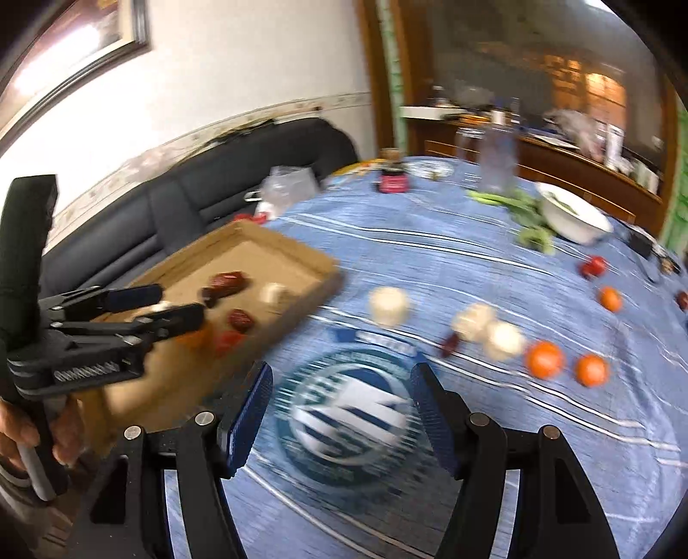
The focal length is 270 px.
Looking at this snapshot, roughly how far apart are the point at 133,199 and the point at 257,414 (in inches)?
46.32

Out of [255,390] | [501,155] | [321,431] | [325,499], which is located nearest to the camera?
[255,390]

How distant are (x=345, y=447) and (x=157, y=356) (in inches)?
8.35

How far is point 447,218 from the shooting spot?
0.374m

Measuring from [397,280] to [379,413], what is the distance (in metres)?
0.151

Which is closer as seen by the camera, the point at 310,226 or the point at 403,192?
the point at 310,226

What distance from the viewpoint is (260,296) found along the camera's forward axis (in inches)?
11.32

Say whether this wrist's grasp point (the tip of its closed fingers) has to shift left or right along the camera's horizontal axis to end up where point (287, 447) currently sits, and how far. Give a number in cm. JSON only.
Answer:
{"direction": "left", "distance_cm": 3.9}

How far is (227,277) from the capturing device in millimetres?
281

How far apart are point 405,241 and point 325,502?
11.96 inches

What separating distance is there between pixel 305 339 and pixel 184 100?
4.374 ft

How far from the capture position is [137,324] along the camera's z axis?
4.28 inches

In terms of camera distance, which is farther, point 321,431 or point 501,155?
point 501,155

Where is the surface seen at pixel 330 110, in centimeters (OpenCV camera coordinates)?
(-5.8, -110.6, 128.8)

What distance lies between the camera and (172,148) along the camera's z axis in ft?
3.014

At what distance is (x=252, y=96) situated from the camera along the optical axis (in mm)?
1019

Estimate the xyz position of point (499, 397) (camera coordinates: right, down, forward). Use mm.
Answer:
(125, 79, 169)

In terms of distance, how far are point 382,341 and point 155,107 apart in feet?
4.530

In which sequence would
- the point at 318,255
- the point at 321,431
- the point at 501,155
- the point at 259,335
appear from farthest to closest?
the point at 501,155
the point at 318,255
the point at 259,335
the point at 321,431

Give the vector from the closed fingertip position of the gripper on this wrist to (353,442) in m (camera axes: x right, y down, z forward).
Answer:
(0.009, 0.066, 0.038)

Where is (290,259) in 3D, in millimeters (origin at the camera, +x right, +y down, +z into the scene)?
(-61, -47, 323)

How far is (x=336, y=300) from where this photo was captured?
10.84 inches

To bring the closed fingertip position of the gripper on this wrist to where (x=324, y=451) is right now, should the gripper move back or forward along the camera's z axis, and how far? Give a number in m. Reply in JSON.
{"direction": "forward", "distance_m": 0.034}

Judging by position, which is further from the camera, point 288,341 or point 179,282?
point 179,282

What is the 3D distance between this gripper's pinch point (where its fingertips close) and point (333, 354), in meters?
0.098

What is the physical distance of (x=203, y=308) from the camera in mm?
154

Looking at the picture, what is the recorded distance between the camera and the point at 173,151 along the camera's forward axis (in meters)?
0.921
